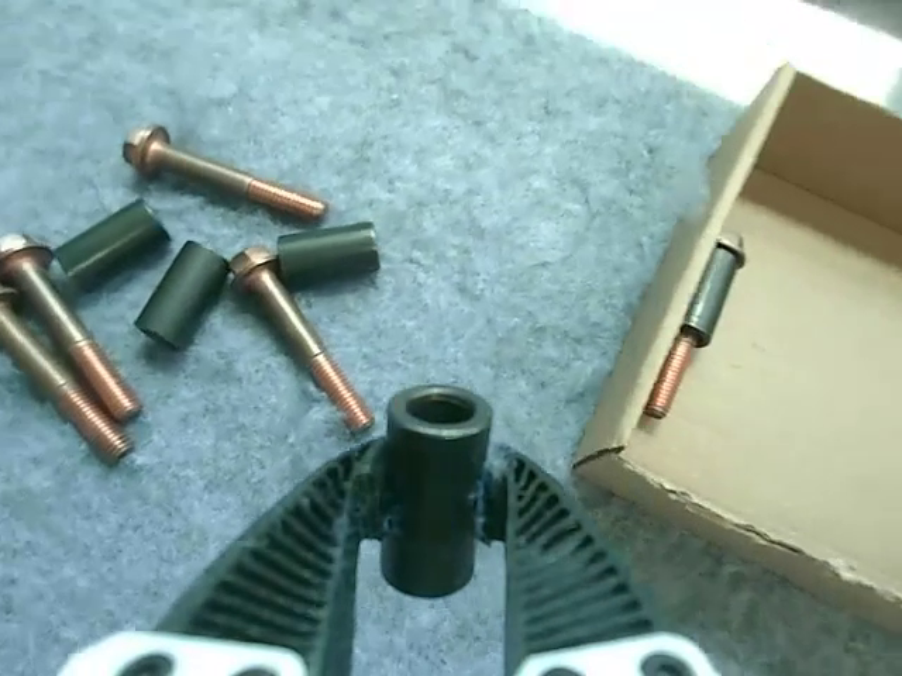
Input: Which half of the frame is the better place to drop a tool that must not touch the bolt at pixel (23, 257), right or left?
Output: right
Input: Cutting the print down the middle and keeping only the right piece, would you still have most of the bolt at pixel (23, 257)?
Output: no
Input: If someone blew on the shallow brown cardboard box at pixel (775, 458) from the side facing the middle of the photo, which way would it drift in the image, right or left?
Output: right
Input: Flicking between left and right images of a stereo camera here, which would appear to jump more: the bolt at pixel (23, 257) or the black cylindrical metal sleeve at pixel (440, 548)?
Output: the black cylindrical metal sleeve
